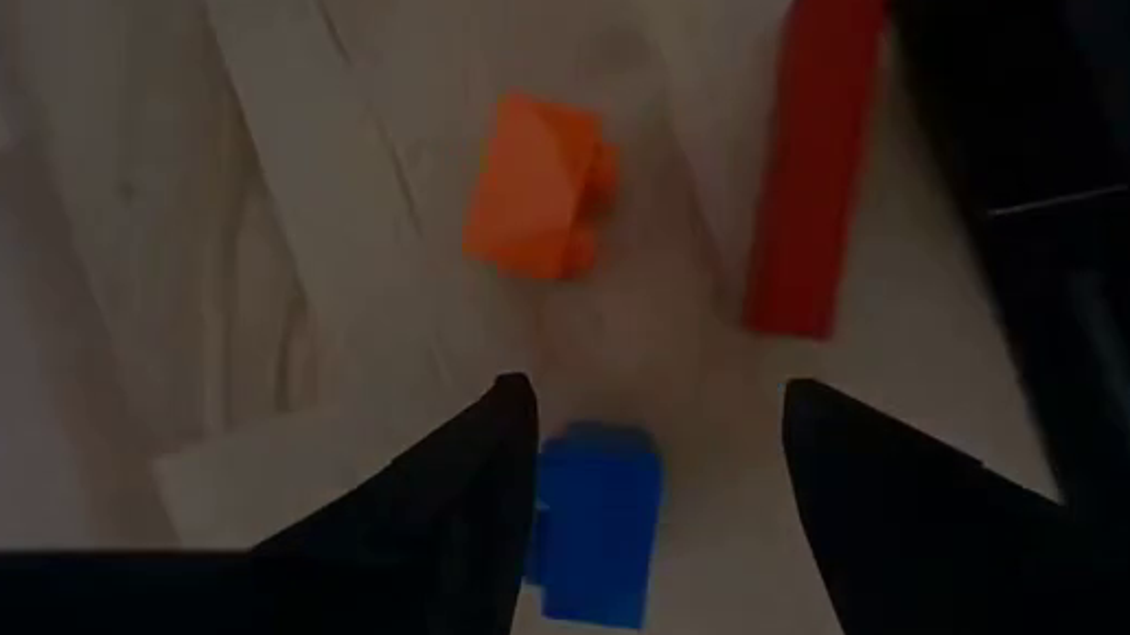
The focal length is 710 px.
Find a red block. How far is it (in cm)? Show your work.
Location: (828, 60)
Endpoints: (772, 142), (860, 155)
Apparent size = sqrt((860 - 772)^2 + (155 - 142)^2) = 89 px
Physical size ≈ 1.9 cm
Depth = focal length * physical size / apparent size = 710 * 1.9 / 89 = 15.2 cm
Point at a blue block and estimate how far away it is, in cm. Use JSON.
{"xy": [598, 463], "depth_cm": 13.5}
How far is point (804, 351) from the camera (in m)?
0.167
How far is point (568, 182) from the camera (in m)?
0.135
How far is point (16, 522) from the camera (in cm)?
16.4
